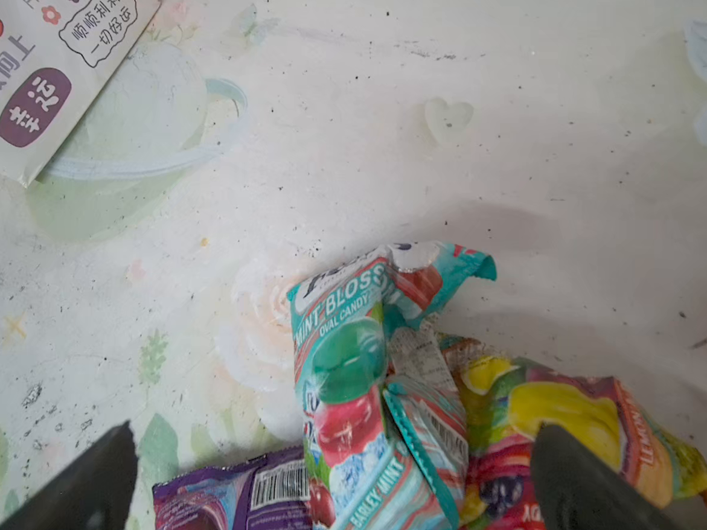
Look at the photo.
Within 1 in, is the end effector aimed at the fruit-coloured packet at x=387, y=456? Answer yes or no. No.
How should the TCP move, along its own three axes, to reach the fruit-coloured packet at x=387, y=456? You'd move 0.022 m right, 0.056 m down and 0.036 m forward.
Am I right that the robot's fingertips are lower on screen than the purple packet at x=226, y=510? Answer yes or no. No.
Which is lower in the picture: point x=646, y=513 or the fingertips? In the picture, point x=646, y=513 appears lower than the fingertips.
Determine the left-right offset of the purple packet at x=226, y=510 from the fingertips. About 0.053 m left, I think.
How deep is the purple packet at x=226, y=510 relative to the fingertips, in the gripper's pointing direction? The purple packet at x=226, y=510 is 0.061 m ahead.
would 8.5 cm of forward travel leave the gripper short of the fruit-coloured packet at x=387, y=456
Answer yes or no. No.
